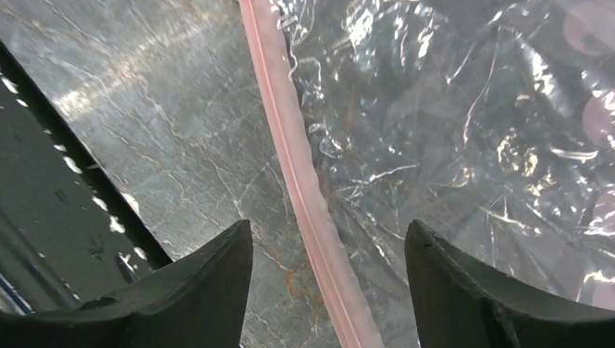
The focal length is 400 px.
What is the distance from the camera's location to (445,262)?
0.098 metres

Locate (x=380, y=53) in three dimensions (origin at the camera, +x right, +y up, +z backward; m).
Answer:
(0.034, 0.056, -0.184)

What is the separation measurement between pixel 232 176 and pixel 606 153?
18.7 centimetres

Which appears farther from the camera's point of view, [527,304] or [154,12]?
[154,12]

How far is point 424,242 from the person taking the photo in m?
0.117

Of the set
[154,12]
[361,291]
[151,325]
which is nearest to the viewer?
[151,325]

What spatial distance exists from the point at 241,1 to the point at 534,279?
0.647 ft

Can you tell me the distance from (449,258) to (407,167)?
0.096 metres

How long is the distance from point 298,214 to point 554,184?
0.131 metres

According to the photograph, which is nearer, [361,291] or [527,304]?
[527,304]

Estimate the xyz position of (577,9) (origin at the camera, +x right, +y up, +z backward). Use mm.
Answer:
(130, 79, -184)

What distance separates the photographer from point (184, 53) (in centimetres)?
18.1

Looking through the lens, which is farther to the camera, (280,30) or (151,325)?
(280,30)

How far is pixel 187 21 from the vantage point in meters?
0.179

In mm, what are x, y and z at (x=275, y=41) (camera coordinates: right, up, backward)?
(-14, 60, -182)

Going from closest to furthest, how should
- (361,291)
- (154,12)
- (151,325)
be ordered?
(151,325), (154,12), (361,291)

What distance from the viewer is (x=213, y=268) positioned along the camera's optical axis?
0.100 meters

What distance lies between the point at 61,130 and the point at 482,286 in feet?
0.606

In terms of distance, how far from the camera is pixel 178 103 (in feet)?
0.606

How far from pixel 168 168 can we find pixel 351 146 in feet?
0.282

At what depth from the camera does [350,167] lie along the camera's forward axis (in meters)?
0.192

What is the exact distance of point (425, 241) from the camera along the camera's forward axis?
0.117m

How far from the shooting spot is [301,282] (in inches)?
7.89
